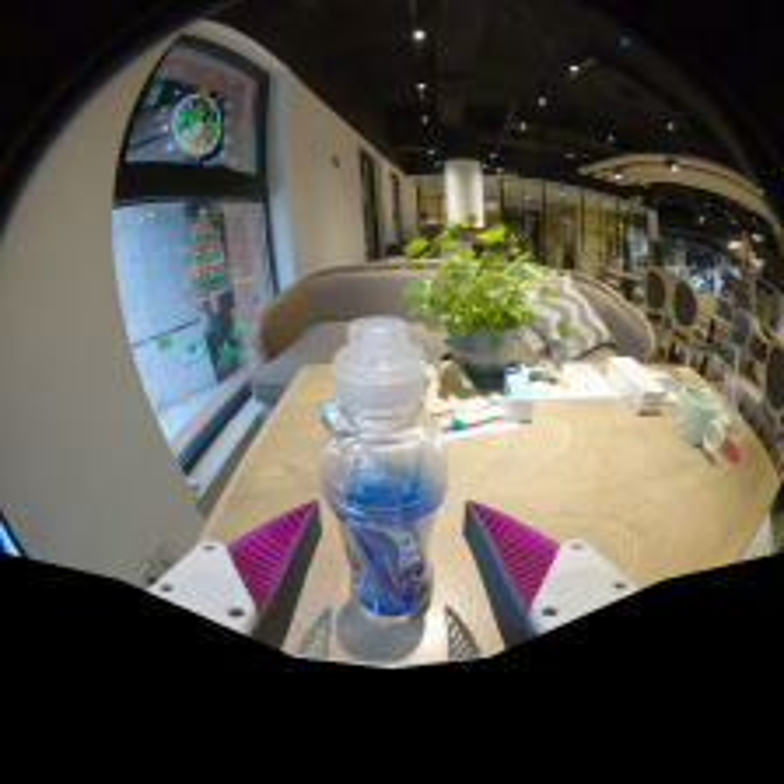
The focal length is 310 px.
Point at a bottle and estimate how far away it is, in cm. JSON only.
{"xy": [383, 460], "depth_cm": 13.6}
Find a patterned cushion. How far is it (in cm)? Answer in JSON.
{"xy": [586, 327], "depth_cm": 120.3}
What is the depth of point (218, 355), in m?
1.199
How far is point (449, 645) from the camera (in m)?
0.182
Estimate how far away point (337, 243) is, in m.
2.435
